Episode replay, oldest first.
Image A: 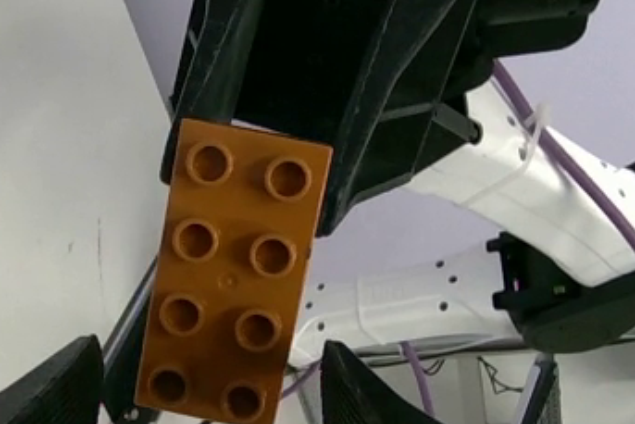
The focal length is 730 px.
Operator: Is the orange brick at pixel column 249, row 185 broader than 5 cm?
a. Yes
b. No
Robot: b
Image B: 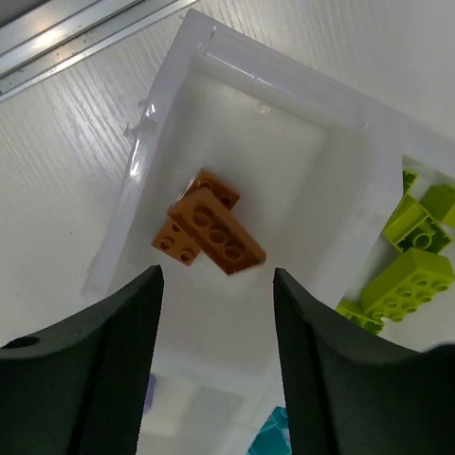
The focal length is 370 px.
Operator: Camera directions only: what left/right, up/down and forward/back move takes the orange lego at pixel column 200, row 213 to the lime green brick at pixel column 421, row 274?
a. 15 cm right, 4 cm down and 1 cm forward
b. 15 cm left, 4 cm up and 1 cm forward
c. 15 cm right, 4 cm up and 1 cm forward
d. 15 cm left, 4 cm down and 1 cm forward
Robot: a
